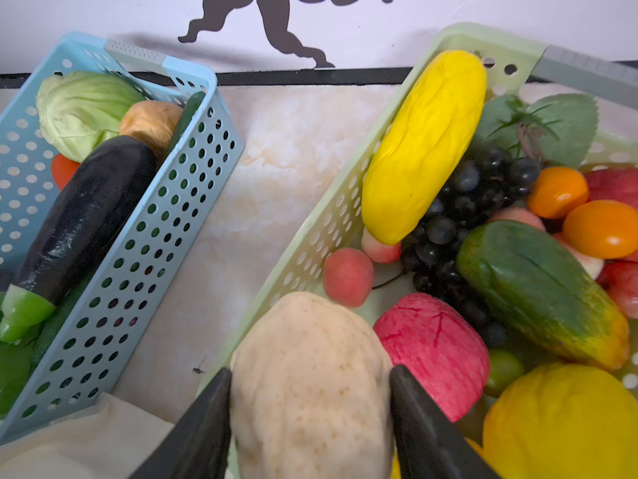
Prompt: How far from the surface at (494,190) is the surface at (507,245)?
Response: Approx. 0.053 meters

Prompt: Find the distance between the surface at (275,48) and the camera.
Response: Approx. 0.310 meters

Prompt: Which of the two, the surface at (105,278) or the surface at (265,244), is further from the camera?
Response: The surface at (265,244)

Prompt: Of the surface at (239,398) and the surface at (507,245), which lies nearer to the camera?
Response: The surface at (239,398)

Prompt: Compute the depth of the surface at (19,236) in camera coordinates.
Response: Approx. 0.290 meters

Prompt: How far is the surface at (494,190) from where the picture was taken?
Response: Approx. 0.183 meters

